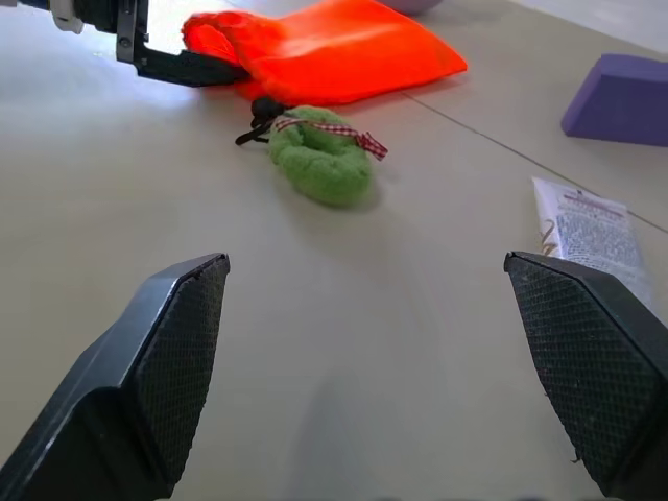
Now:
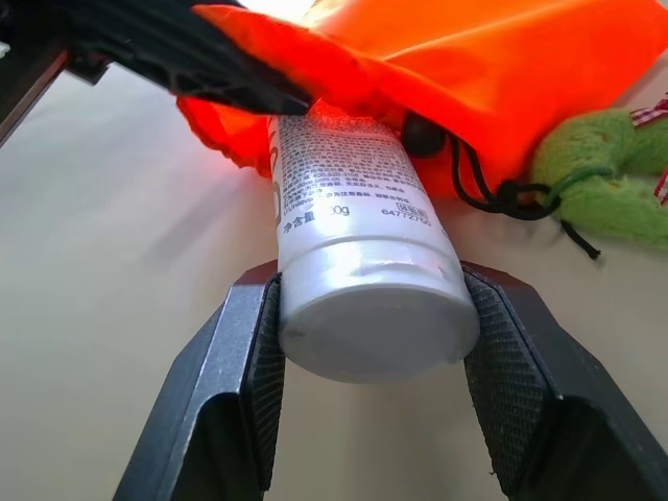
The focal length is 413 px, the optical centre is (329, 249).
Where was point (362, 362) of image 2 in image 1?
out of view
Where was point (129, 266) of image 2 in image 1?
out of view
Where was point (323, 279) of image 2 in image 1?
out of view
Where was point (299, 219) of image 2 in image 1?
out of view
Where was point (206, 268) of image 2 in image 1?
out of view
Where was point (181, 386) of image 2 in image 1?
on the gripper
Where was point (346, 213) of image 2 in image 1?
out of view
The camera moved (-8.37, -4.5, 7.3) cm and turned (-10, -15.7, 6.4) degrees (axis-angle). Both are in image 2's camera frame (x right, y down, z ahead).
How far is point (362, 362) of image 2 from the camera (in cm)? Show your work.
Match in image 1: out of view, so can't triangulate
Depth by eye ≈ 8.5 cm
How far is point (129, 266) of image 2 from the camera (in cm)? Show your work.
Match in image 1: out of view, so can't triangulate
Depth by eye ≈ 16.4 cm
